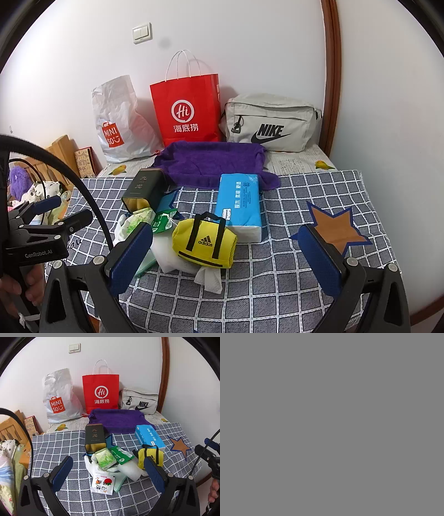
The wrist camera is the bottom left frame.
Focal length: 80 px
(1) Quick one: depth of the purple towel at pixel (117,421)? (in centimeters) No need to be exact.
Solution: 51 centimeters.
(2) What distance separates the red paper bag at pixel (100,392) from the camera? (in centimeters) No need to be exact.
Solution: 49 centimeters.
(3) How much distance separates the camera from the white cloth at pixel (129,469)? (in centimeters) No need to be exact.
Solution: 24 centimeters.
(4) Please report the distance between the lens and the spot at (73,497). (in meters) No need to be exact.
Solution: 0.19 meters.
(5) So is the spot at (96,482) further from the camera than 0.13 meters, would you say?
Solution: Yes.
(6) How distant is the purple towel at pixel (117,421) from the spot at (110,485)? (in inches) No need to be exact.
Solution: 15 inches.
